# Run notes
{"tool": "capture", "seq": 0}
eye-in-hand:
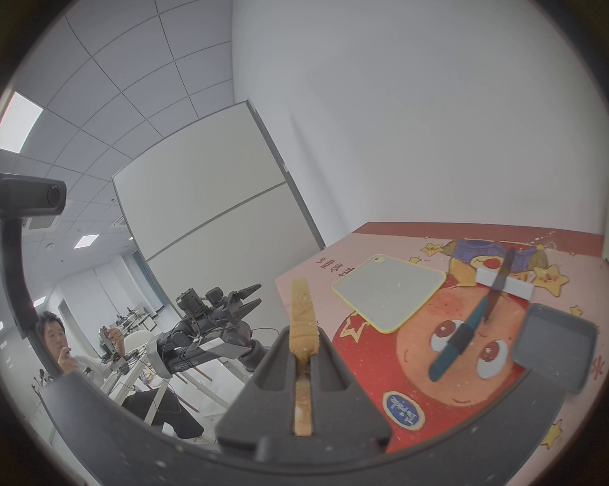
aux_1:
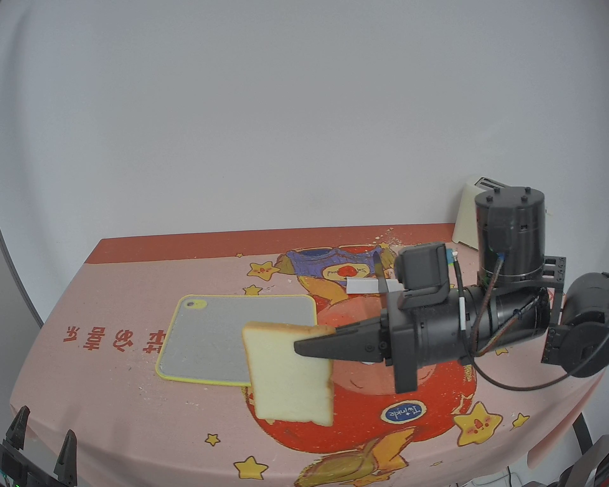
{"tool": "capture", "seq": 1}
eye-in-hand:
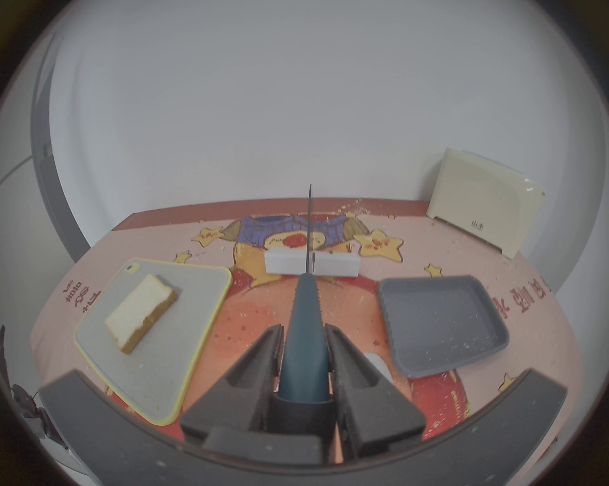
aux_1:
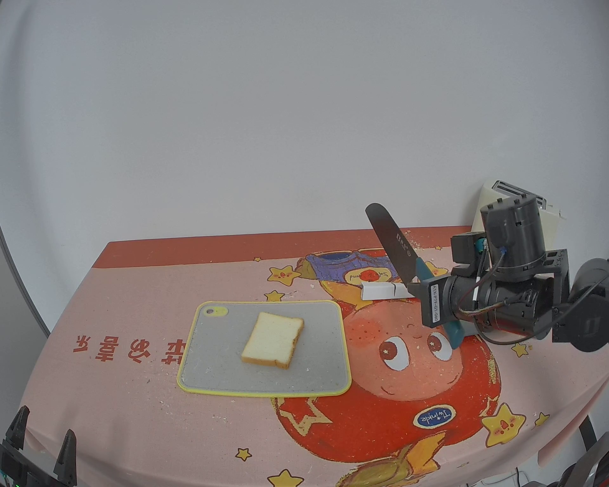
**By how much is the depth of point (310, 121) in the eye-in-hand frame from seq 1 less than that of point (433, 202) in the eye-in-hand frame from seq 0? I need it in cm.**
14.8 cm

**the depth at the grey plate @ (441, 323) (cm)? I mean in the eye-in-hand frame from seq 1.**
16.6 cm

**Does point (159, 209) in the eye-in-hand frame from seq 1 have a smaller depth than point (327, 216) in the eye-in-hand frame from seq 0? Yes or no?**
yes

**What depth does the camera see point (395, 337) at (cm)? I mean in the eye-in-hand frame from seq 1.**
16.2 cm

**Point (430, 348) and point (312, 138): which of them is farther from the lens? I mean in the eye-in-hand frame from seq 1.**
point (312, 138)

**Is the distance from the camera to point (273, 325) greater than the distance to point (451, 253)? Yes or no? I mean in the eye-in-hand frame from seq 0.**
yes

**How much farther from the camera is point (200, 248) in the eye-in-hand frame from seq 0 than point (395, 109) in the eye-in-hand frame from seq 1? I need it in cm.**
51.5 cm

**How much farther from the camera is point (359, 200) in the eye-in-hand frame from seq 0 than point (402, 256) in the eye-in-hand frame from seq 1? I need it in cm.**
55.0 cm

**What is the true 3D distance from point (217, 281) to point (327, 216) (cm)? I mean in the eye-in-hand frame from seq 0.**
94.3 cm

